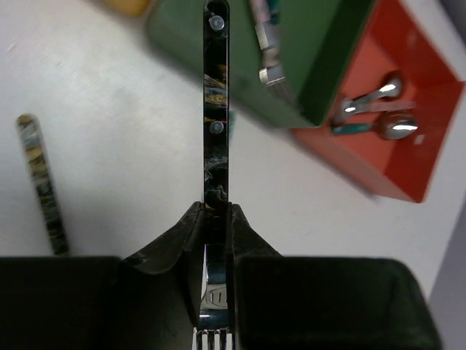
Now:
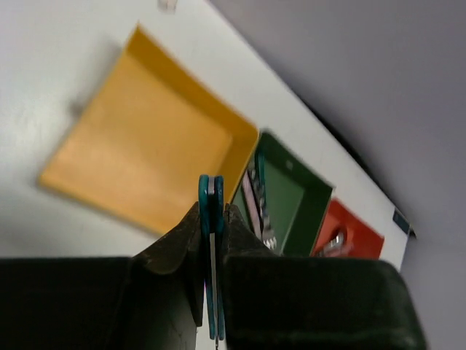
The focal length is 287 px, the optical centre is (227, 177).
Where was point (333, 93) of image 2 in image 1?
out of view
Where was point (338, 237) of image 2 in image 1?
[393, 84]
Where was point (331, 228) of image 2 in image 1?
[382, 72]
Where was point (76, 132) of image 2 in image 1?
out of view
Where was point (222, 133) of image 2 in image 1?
out of view
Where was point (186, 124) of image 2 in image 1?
out of view
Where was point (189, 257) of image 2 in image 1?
on the gripper
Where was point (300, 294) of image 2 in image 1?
on the gripper
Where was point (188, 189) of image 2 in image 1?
out of view
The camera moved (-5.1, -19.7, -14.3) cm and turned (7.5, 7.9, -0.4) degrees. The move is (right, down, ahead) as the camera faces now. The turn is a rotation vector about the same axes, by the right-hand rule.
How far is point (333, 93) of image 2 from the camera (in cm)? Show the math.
In image 1: out of view, so can't triangulate
Depth by eye ≈ 50.7 cm
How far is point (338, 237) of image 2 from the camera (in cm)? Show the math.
In image 1: (393, 84)
Lens distortion: small
With the camera's turn undone = (393, 84) rotated by (-7.5, -7.9, 0.4) degrees = (340, 130)
Disparity in y = 130 − 237 = -107 px
Pixels from centre = 130 − 177 = -47 px
Depth = (focal length × move down − pixels from centre × move ahead) / disparity = (287 × (-19.7) − (-47) × (-14.3)) / (-107) = (-5653.9 − 672.1) / (-107) = -6326 / (-107) = 59.1 cm
